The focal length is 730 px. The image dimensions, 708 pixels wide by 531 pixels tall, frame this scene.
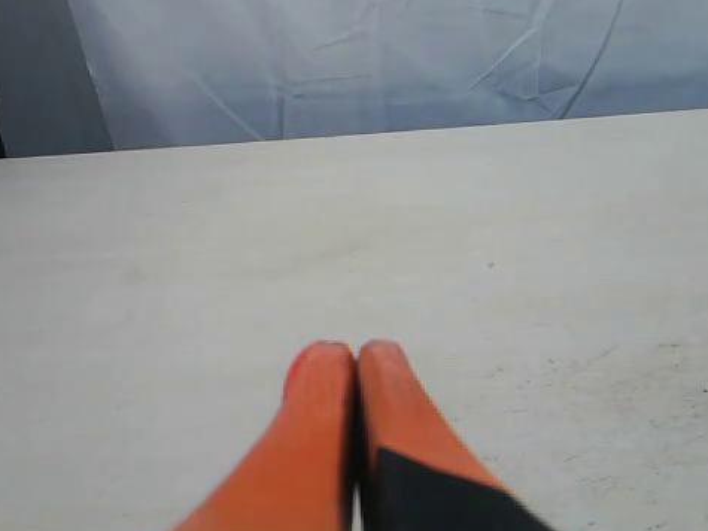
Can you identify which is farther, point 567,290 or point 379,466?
point 567,290

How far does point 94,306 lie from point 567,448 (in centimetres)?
29.0

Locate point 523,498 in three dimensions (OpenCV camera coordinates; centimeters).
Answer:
(7.2, 9.9, 32.5)

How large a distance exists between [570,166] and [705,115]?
0.151m

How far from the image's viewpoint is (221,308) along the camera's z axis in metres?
0.451

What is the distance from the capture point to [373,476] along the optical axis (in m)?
0.091

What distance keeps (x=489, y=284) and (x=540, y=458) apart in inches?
5.23

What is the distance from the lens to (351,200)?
551 millimetres

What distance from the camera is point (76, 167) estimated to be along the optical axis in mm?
637

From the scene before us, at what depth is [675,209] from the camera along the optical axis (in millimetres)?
506

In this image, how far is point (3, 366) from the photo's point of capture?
1.386 feet

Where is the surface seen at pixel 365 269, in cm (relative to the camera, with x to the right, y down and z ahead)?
(0.8, 0.2, 47.4)

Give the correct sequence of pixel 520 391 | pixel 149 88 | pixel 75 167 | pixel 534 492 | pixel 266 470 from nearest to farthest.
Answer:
pixel 266 470 → pixel 534 492 → pixel 520 391 → pixel 75 167 → pixel 149 88

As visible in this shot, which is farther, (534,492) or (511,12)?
(511,12)

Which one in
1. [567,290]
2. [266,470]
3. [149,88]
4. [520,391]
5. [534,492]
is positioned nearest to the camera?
[266,470]

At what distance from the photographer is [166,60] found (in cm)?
67.8

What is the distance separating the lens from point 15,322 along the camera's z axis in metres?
0.455

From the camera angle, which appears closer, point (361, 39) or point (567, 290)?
point (567, 290)

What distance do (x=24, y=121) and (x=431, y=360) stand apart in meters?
0.525

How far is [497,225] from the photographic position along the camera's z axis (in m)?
0.506

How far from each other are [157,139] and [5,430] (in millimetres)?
403

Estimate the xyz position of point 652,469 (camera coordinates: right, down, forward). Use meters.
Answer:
(0.130, 0.088, 0.333)

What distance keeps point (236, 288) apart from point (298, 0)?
1.017 ft
